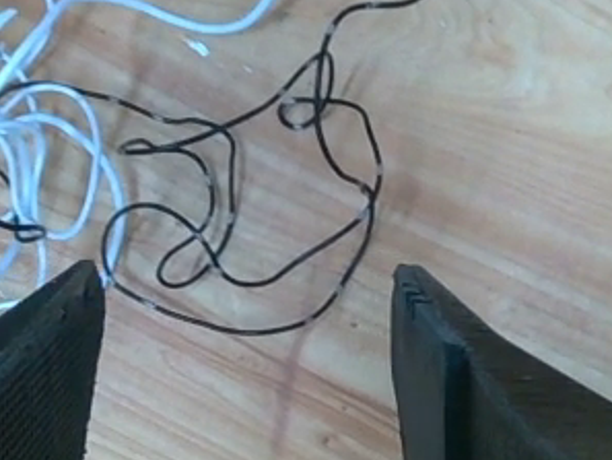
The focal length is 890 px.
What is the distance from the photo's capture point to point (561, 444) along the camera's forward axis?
0.076 metres

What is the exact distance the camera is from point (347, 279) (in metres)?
0.250

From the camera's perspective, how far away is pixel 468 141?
0.247 m

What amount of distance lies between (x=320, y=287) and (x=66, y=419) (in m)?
0.133

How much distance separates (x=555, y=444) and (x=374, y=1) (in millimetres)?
192

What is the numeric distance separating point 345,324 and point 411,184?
4.3 centimetres

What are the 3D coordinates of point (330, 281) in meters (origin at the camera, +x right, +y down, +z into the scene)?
(0.007, 0.014, 0.251)

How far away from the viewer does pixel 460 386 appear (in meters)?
0.096

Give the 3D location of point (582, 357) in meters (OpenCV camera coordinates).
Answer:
(0.075, 0.034, 0.244)

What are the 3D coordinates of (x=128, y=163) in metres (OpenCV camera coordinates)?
(-0.052, -0.019, 0.257)

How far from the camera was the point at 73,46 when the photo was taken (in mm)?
259

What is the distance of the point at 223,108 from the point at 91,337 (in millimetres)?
125

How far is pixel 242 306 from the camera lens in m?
0.254

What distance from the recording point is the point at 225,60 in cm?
25.4

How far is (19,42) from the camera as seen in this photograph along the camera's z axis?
26.0 centimetres

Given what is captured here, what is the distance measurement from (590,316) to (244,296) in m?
0.095

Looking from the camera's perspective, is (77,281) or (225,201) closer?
(77,281)

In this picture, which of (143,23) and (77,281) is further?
(143,23)

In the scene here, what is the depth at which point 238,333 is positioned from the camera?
254 mm
